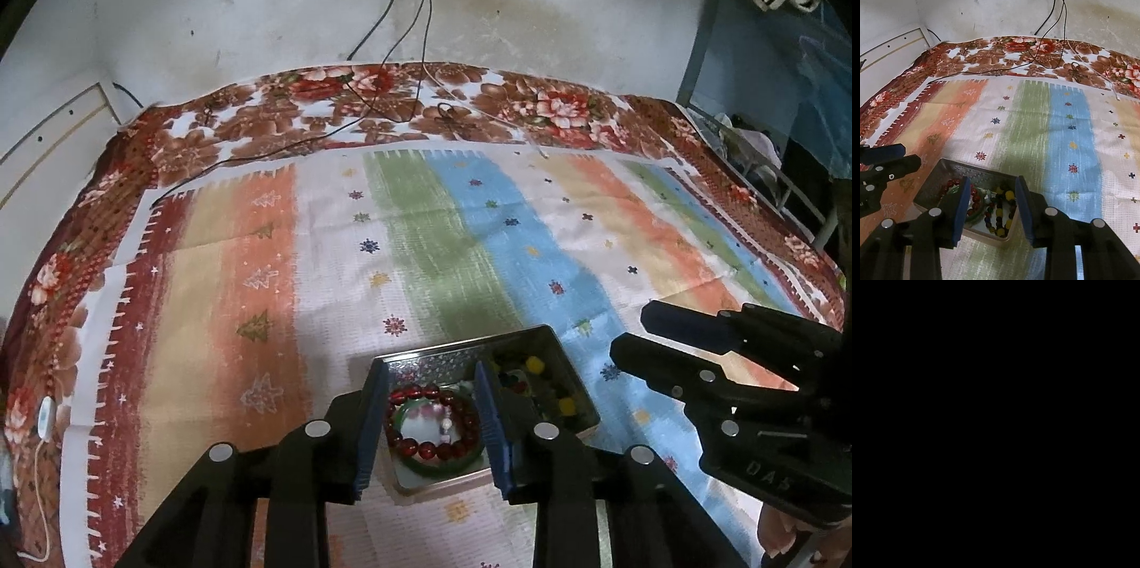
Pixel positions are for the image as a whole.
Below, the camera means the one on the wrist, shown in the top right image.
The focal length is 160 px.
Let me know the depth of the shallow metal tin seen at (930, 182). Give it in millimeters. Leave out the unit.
230
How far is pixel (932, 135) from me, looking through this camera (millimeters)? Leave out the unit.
388
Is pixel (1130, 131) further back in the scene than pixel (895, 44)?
No
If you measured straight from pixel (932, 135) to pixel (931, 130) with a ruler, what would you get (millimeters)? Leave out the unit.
22
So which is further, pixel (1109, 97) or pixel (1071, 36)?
pixel (1071, 36)
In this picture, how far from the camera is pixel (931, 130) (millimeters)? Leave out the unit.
402
